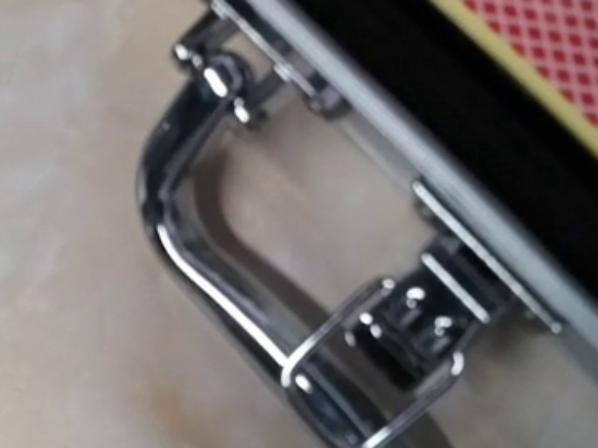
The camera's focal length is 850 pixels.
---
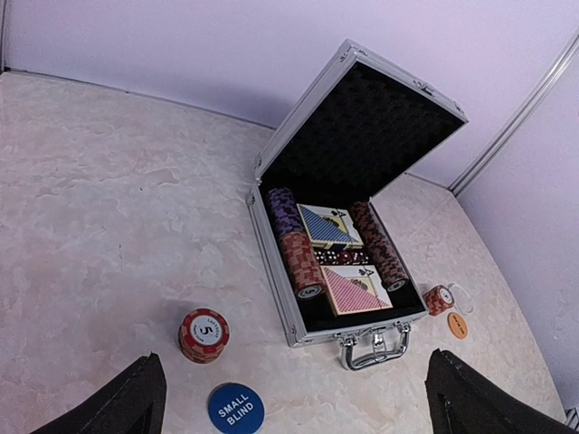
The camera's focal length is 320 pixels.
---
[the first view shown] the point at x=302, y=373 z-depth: 0.135 meters.
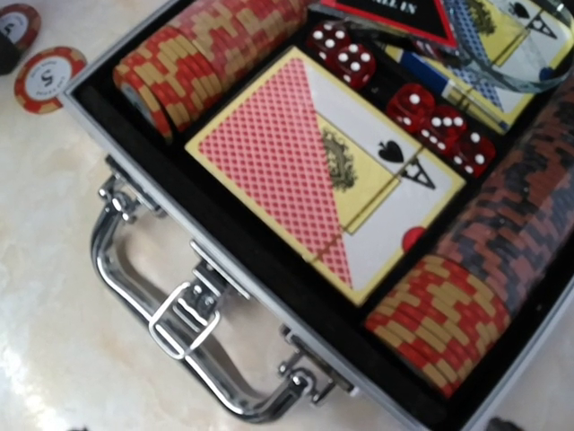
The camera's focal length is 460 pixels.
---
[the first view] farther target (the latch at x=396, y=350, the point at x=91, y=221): The point at x=91, y=221.
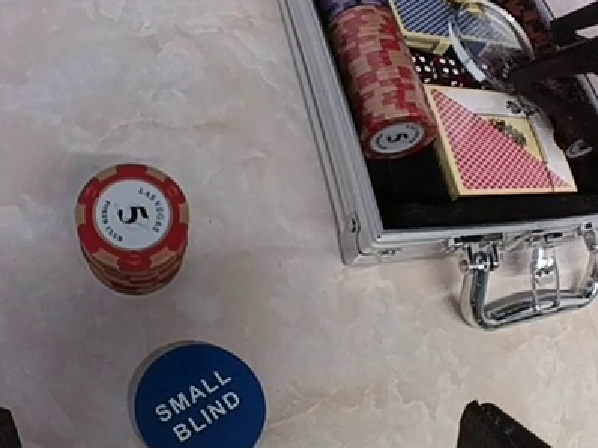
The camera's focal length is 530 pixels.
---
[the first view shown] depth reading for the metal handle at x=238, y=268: 0.147 meters.
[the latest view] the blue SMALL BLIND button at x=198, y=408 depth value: 0.186 meters.
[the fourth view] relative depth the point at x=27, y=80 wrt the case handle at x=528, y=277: -0.046 meters.
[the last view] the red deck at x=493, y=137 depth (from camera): 0.264 meters.
